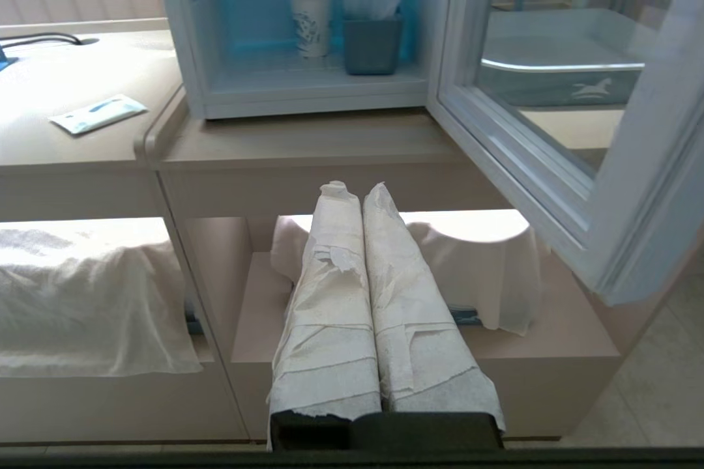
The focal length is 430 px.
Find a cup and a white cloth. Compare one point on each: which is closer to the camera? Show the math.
Cup: at (311, 27), depth ≈ 65.9 cm
White cloth: at (44, 298), depth ≈ 89.6 cm
Compare the depths: 65.9 < 89.6
Closer: cup
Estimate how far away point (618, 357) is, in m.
0.895
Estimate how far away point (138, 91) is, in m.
0.763
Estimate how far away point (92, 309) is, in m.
0.898
